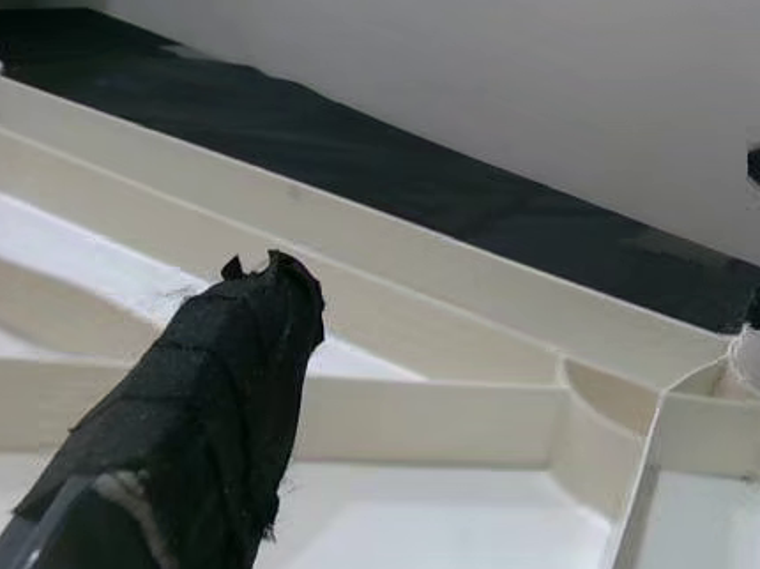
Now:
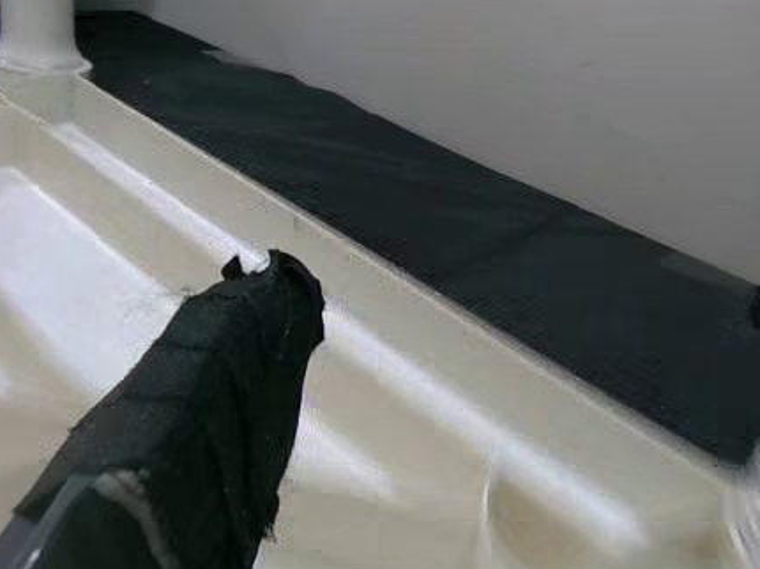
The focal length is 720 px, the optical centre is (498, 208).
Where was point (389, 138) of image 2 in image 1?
[355, 127]
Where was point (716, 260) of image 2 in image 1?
[688, 233]
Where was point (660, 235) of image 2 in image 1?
[631, 211]
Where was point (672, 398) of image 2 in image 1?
hidden
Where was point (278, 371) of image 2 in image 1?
on the gripper
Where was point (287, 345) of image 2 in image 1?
on the gripper
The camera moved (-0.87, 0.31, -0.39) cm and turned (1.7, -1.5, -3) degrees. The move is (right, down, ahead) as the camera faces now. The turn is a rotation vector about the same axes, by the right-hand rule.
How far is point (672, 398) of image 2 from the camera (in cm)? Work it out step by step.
Match in image 1: hidden, so can't triangulate
Depth by eye ≈ 33.0 cm
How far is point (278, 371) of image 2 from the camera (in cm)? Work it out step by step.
Match in image 1: it moves with the camera, so can't triangulate
Depth by eye ≈ 8.5 cm
